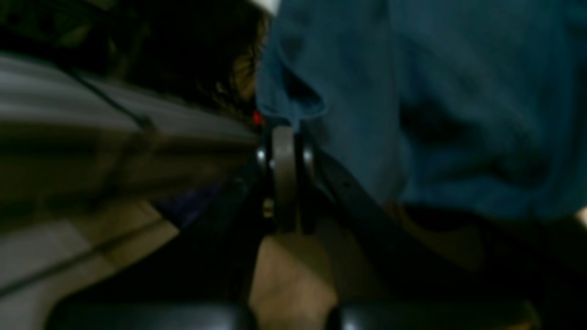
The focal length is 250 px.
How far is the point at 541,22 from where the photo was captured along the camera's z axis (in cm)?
13.1

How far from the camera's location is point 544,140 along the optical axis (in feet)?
0.43

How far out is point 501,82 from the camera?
0.439ft

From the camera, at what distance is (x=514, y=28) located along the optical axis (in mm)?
134

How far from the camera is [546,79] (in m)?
0.13

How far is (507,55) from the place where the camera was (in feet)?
0.44

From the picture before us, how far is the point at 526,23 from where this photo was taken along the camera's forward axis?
0.435 ft

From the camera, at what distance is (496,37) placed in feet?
0.44

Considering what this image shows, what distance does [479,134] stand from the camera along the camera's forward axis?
0.13m
